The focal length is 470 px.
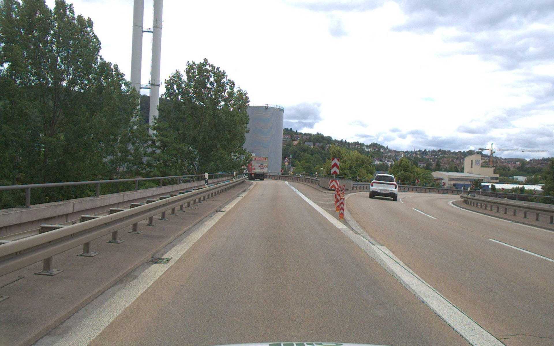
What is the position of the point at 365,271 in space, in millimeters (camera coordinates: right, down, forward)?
(1302, 1494, 7223)

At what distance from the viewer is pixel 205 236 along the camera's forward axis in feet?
34.7

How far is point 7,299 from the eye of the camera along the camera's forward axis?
4.90 meters

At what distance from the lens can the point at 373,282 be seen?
257 inches

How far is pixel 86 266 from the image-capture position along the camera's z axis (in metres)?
6.65

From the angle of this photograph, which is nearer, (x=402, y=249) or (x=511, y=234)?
(x=402, y=249)

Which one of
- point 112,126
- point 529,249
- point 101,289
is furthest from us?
point 112,126

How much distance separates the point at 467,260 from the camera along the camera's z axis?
28.2 ft

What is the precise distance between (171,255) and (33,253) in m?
3.35

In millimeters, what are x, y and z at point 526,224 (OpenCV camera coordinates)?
(9780, 2082, 18620)

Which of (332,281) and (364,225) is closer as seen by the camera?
(332,281)

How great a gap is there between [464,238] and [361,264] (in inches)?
209

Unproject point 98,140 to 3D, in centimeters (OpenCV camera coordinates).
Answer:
(-1757, -276, 4481)

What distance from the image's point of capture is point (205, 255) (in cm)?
829

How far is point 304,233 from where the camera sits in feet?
37.7

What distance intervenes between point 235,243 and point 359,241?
8.98 feet

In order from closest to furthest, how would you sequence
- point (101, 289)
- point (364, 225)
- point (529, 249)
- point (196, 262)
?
point (101, 289), point (196, 262), point (529, 249), point (364, 225)

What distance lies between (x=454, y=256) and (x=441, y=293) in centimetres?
331

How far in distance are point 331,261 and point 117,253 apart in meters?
3.66

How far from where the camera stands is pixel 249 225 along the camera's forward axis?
12838 mm

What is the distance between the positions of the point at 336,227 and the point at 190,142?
3404 cm

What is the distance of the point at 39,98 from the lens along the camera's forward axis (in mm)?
44072

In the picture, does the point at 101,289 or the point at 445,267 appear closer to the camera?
the point at 101,289
